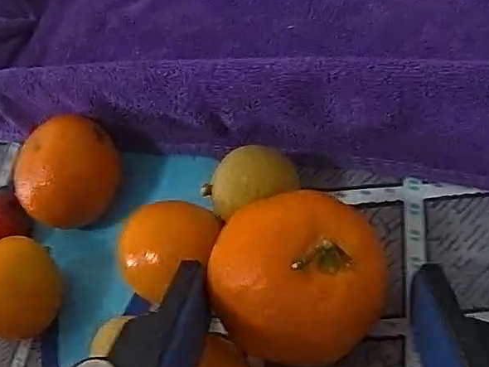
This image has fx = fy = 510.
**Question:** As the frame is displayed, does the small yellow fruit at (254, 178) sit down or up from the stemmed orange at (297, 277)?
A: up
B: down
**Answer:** A

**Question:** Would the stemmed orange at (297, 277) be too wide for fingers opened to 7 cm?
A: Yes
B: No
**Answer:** B

